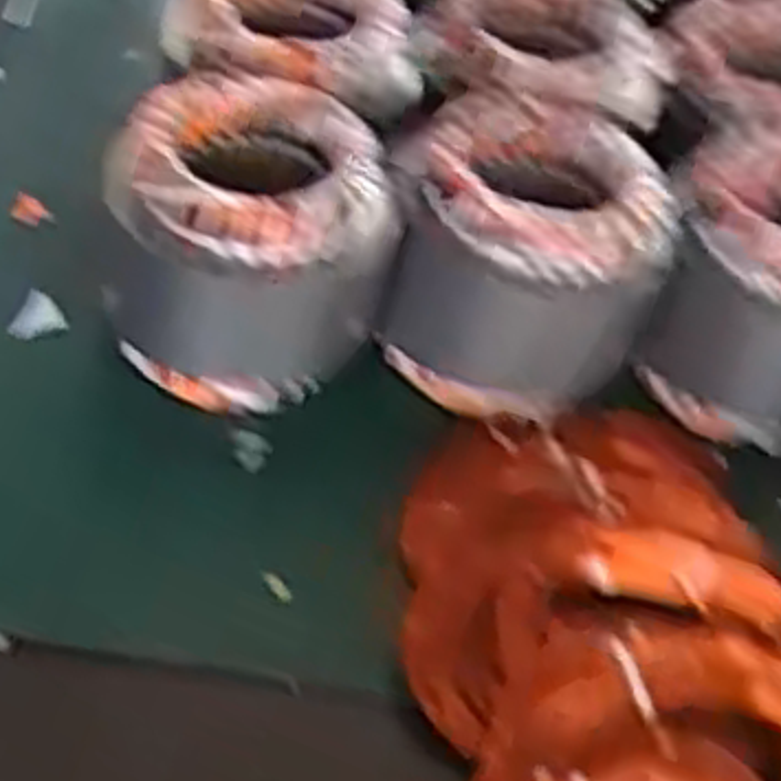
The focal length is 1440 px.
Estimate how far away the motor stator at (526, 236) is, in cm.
81.5
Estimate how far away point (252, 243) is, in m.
0.74
